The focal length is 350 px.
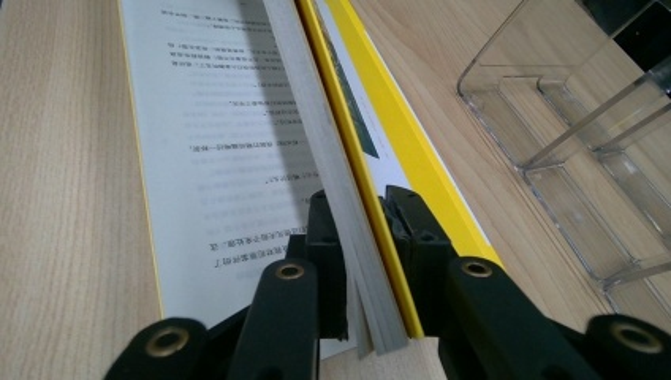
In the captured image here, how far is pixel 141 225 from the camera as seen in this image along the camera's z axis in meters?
0.14

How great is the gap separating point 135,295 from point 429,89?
219 millimetres

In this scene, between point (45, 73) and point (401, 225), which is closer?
point (401, 225)

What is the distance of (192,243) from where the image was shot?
0.12 m

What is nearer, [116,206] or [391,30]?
[116,206]

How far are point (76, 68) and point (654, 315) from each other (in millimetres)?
339

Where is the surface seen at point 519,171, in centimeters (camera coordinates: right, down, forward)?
(12.3, -1.2, 22.9)

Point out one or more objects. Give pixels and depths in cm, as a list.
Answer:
- upright page block [337, 167]: 8.6 cm

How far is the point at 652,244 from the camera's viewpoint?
0.779 ft

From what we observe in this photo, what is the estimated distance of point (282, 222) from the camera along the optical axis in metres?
0.15

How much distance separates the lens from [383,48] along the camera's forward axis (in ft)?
0.85

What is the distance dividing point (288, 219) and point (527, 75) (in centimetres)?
24.9

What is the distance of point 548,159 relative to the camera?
0.721 feet

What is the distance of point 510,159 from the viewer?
235mm

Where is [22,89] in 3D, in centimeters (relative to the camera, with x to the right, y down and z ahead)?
(-13.5, -4.3, 14.8)

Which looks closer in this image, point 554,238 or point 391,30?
point 554,238

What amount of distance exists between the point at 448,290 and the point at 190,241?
0.289 feet

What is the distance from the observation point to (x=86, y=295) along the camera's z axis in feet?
0.38
